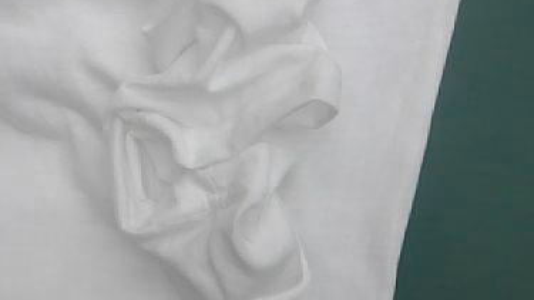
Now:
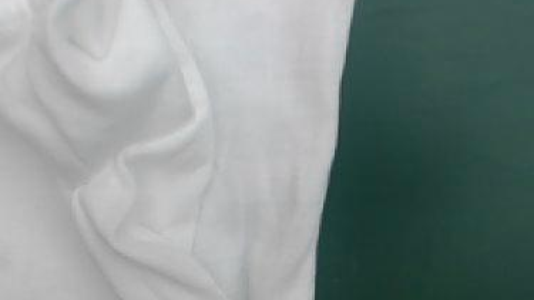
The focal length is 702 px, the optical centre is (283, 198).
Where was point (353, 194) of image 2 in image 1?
out of view
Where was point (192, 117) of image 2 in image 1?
[301, 281]
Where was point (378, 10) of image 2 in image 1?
[424, 219]
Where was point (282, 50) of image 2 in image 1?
[360, 240]
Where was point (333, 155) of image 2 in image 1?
out of view
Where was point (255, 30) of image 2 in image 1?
[343, 226]
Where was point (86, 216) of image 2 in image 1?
out of view
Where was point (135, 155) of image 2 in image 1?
out of view
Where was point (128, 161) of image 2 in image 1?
out of view
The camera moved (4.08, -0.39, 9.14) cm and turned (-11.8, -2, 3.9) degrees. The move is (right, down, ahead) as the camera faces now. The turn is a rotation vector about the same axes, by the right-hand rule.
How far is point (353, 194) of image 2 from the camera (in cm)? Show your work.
Same point in image 1: out of view, so can't triangulate
Depth by eye: about 20.0 cm
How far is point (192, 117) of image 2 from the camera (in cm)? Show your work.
Same point in image 1: (301, 281)
Lens distortion: small
Without the rotation = (301, 281) rotated by (11.8, 2, -3.9) degrees = (326, 134)
Shift in x = 326 - 192 = 134 px
Pixels from centre = 326 - 283 = 43 px
Depth = (focal length * move right - pixels from centre * move ahead) / shift = (702 * 4.08 - 43 * 9.14) / 134 = (2864.16 - 393.02) / 134 = 2471.14 / 134 = 18.4 cm
